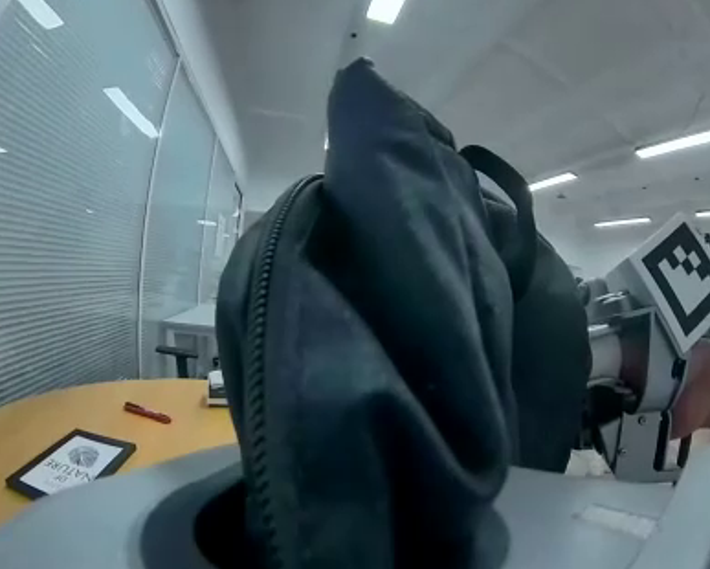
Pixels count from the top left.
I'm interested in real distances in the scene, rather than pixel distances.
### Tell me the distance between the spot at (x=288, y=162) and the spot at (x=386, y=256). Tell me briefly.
Around 469 centimeters.

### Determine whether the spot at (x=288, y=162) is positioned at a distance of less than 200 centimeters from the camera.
No.

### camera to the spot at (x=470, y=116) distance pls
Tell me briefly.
346 centimeters from the camera.

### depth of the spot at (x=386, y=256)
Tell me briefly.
8 centimeters.

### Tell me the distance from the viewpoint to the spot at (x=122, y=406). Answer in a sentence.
The depth is 51 centimeters.

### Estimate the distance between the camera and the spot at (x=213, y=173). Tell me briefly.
247 centimeters.

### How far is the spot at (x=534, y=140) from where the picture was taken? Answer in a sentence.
It's 364 centimeters away.

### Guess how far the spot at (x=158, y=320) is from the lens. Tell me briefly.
About 149 centimeters from the camera.

